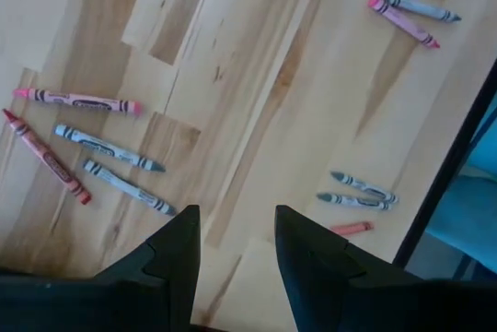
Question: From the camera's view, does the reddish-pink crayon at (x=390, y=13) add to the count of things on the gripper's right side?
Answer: yes

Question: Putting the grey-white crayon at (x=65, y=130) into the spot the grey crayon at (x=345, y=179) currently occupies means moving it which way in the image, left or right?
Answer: right

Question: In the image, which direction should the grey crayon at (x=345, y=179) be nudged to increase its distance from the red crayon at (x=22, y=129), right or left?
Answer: right

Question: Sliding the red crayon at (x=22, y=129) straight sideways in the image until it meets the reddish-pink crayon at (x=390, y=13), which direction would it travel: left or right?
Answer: right

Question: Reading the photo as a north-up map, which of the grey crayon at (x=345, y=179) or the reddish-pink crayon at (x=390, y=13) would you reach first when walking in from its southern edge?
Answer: the grey crayon

